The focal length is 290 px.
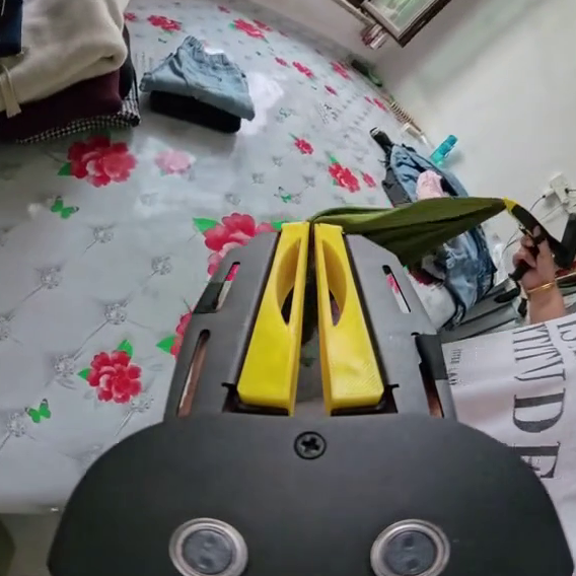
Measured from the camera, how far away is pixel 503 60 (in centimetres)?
108.0

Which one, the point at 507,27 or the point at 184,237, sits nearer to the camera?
the point at 184,237

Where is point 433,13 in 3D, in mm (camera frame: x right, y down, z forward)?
(893, -1656, 1057)

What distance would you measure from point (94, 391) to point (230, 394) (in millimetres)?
399

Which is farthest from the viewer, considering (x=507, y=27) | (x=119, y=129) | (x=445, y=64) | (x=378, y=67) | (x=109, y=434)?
(x=378, y=67)

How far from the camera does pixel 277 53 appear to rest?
1.08 m

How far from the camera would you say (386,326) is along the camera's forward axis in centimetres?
7.9

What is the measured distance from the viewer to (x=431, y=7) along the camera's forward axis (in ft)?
3.35

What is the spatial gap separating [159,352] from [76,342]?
12.7 cm

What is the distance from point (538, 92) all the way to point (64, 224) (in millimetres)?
2235

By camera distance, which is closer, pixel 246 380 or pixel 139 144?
pixel 246 380

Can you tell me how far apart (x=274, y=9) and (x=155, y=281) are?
1855 mm

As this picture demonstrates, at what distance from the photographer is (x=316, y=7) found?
1237 millimetres

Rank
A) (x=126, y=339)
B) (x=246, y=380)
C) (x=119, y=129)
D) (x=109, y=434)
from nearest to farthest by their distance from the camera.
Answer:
1. (x=246, y=380)
2. (x=109, y=434)
3. (x=126, y=339)
4. (x=119, y=129)

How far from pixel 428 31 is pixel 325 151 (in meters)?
1.72

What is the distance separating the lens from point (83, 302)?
38.1 centimetres

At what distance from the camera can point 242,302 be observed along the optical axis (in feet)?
0.28

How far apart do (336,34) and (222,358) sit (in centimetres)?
231.3

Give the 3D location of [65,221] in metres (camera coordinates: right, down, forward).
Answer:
(-0.379, -0.089, 0.394)

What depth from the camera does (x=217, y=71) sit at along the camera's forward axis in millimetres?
642

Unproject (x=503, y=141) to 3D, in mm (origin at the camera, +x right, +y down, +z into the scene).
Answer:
(1364, -860, 1301)

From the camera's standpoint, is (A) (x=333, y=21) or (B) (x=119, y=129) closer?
(B) (x=119, y=129)

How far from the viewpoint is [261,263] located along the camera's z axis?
99mm
